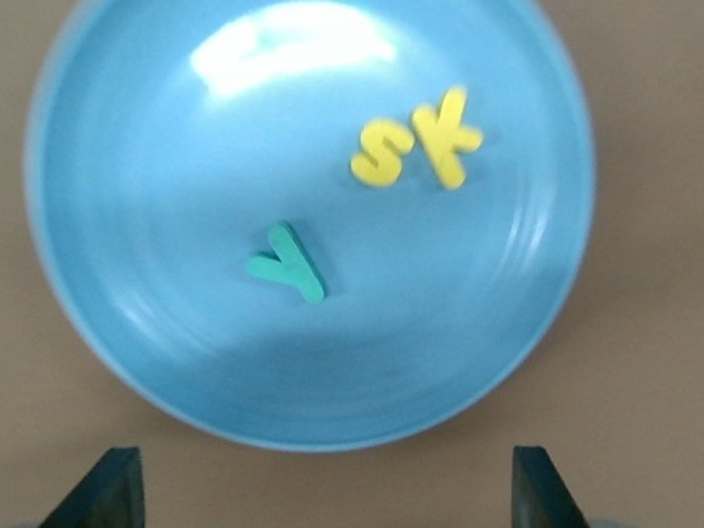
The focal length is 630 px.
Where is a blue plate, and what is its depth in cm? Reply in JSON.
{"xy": [296, 297], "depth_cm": 25.0}
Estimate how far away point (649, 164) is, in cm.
25.2
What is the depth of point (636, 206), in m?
0.256
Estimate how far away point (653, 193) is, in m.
0.255
